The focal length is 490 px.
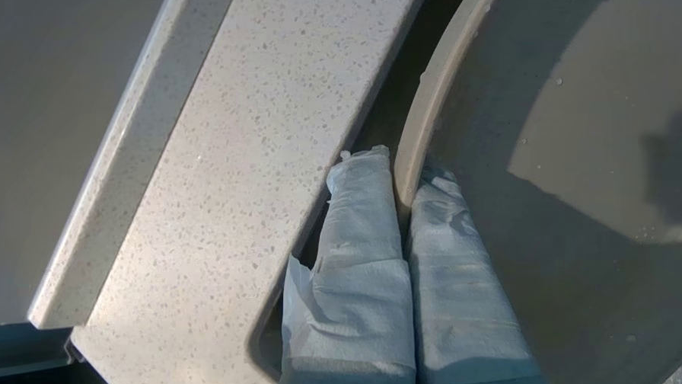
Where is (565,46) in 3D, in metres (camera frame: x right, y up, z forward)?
(0.064, 0.042, 0.140)

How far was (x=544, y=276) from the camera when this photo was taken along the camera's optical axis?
17.0cm

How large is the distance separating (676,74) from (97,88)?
1.253 ft

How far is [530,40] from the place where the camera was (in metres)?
0.133

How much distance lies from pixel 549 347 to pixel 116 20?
364 mm

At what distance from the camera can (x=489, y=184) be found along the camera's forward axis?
0.489 ft

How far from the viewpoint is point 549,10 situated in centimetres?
13.1

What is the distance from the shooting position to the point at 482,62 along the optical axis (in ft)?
0.420

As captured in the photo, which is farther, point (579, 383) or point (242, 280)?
point (242, 280)

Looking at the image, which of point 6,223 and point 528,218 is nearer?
point 528,218

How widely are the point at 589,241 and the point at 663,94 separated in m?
0.055

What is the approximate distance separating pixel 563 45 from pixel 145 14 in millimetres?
339

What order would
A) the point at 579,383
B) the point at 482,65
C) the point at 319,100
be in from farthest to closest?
the point at 319,100 → the point at 579,383 → the point at 482,65

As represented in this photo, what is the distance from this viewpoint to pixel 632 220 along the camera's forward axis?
0.179 metres

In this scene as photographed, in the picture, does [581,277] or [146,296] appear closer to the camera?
[581,277]

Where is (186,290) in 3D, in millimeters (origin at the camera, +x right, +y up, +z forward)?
(-120, -76, 381)

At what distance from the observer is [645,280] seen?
0.187 meters

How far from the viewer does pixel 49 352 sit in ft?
1.515

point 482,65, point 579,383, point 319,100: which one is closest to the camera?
point 482,65

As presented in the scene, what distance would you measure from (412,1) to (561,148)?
198 mm

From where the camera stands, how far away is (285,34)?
36.1 centimetres

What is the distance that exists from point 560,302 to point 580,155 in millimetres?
55

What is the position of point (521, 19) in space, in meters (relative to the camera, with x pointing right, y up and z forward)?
(0.047, 0.045, 0.128)
